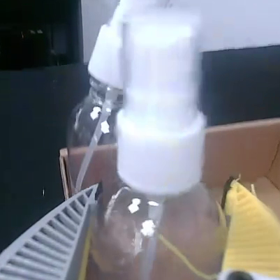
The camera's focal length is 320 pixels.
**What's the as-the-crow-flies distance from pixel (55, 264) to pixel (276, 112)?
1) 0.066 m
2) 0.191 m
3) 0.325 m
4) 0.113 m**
3

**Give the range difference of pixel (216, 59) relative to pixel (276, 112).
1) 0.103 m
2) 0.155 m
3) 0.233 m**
1

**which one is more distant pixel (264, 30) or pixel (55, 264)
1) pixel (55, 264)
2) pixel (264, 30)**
2

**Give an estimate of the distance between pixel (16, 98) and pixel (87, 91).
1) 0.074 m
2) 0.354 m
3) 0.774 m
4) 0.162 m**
1

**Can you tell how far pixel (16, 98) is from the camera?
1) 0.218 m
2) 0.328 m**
2

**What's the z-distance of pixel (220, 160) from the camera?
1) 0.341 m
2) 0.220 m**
2

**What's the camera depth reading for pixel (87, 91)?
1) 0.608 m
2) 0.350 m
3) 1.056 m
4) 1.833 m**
2

